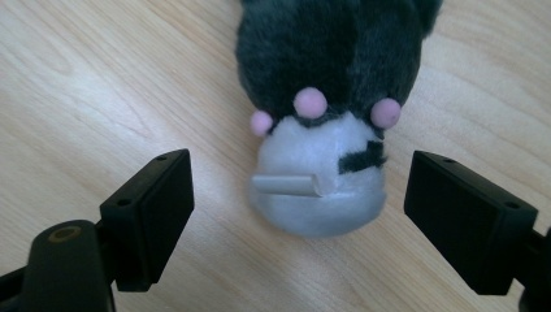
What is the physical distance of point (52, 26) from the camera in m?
0.13

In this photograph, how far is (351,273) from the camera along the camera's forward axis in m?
0.15

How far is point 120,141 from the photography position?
140 mm

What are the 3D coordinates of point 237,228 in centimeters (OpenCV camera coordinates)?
(-2.0, 3.8, 14.6)

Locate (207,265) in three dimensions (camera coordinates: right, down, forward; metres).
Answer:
(-0.036, 0.058, 0.149)

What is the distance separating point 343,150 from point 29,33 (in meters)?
0.15

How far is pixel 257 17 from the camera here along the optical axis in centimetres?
9.7

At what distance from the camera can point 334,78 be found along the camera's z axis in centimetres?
9.2

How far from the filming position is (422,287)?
6.00 inches

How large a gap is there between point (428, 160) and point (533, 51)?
0.352 ft

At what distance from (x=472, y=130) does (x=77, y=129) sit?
0.20 meters

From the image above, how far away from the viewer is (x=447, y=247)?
0.259ft

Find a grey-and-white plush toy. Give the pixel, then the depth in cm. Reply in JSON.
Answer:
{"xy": [325, 117], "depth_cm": 9.5}

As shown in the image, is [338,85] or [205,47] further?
[205,47]

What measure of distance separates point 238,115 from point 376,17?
0.244 ft

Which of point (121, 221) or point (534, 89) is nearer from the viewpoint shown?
point (121, 221)

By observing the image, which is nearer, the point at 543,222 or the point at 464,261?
the point at 464,261

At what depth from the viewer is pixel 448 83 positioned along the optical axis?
13.9 cm
